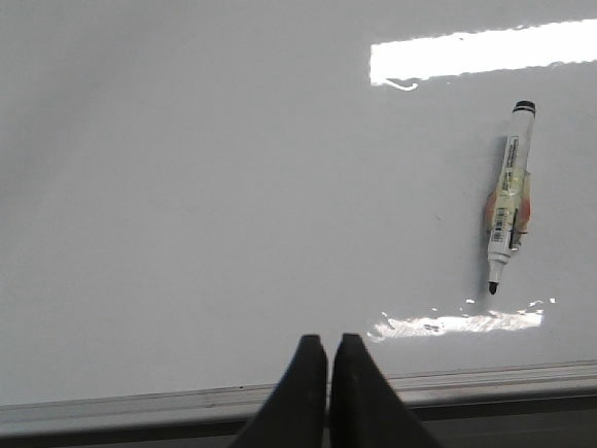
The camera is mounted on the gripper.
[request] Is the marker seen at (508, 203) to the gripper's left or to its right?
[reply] right
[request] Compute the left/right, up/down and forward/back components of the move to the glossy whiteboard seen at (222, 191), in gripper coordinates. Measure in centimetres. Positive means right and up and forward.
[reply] [-7.4, -3.4, 26.0]
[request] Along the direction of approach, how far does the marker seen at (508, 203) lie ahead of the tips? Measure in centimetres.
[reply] 22.4
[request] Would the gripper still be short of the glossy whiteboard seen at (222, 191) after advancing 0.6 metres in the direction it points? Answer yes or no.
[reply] no
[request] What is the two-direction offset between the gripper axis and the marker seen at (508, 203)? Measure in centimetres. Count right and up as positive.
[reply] [12.2, -3.2]
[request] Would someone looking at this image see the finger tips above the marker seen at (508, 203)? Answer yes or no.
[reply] no
